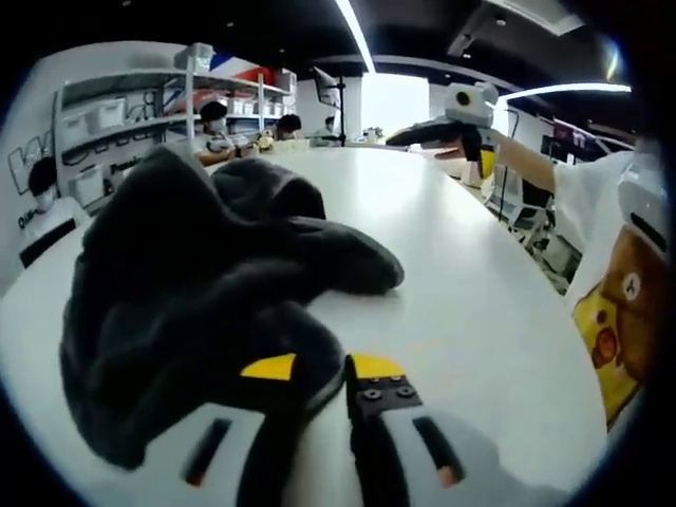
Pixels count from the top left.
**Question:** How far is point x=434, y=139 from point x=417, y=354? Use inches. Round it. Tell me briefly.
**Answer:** Measured point to point, point x=434, y=139 and point x=417, y=354 are 13 in apart.

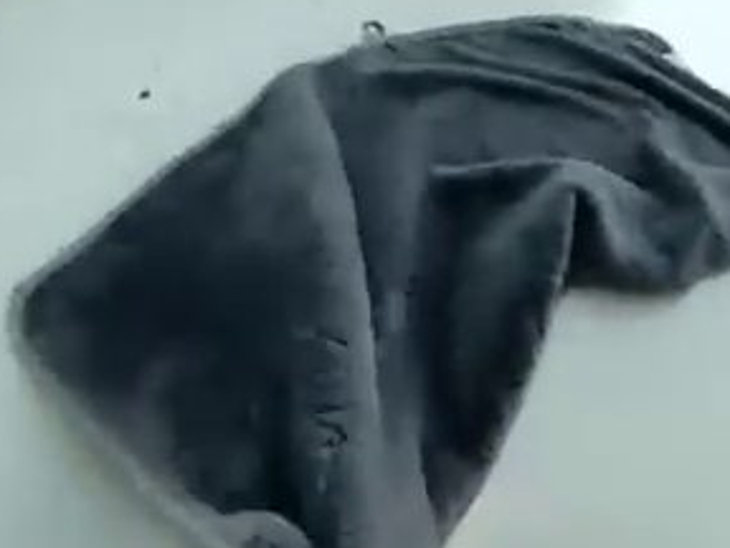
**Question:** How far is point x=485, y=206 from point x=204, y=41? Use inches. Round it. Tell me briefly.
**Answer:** Measured point to point, point x=485, y=206 and point x=204, y=41 are 12 in apart.

